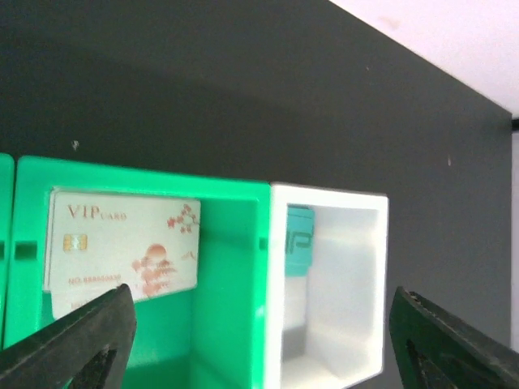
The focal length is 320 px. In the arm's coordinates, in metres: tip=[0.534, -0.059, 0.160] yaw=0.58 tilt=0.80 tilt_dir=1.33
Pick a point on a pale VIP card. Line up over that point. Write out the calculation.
Pale VIP card: at (110, 239)
Where the gripper would land: (140, 260)
Error right in the image ≈ -0.017 m
Error up in the image ≈ 0.014 m
Image right, in the arm's axes = (cos(yaw), sin(yaw)) = (cos(0.58), sin(0.58)) = (0.836, 0.548)
Image up, in the arm's axes = (-sin(yaw), cos(yaw)) = (-0.548, 0.836)
Move = error right × image right + error up × image up = -0.017 × (0.836, 0.548) + 0.014 × (-0.548, 0.836) = (-0.022, 0.002) m
Target = tip + move = (0.534, -0.059) + (-0.022, 0.002) = (0.512, -0.057) m
Distance to move = √((-0.022)² + 0.002²) = 0.022 m
Already lined up (within 0.02 m)? 0.022 ≥ 0.02, so no
